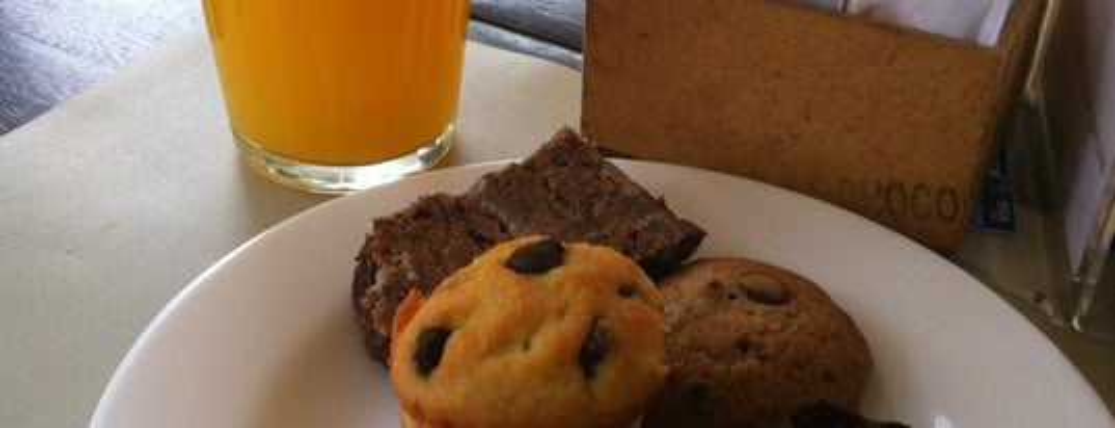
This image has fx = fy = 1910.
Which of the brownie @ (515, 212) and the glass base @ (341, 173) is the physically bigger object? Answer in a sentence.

For the brownie @ (515, 212) versus the glass base @ (341, 173), the larger object is the brownie.

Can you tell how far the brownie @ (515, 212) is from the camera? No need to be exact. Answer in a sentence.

By my estimate, the brownie @ (515, 212) is 47 cm from the camera.

